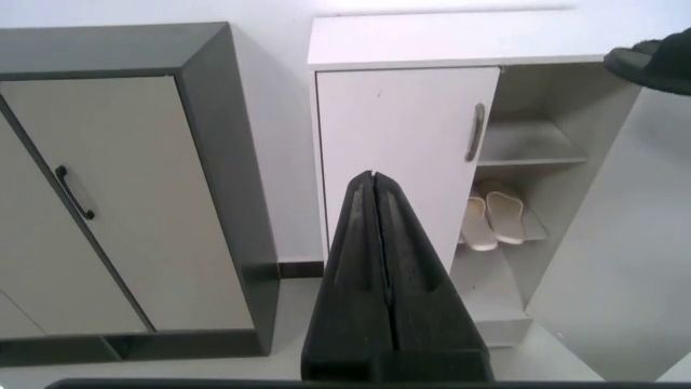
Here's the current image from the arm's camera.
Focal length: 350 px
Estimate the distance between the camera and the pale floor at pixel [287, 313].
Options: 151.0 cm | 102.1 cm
102.1 cm
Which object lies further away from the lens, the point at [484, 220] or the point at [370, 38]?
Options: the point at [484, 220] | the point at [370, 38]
the point at [484, 220]
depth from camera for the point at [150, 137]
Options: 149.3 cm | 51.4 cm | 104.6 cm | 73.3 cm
51.4 cm
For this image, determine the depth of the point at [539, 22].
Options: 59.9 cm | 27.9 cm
59.9 cm
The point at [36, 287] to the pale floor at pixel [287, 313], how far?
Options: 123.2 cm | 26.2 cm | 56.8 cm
56.8 cm
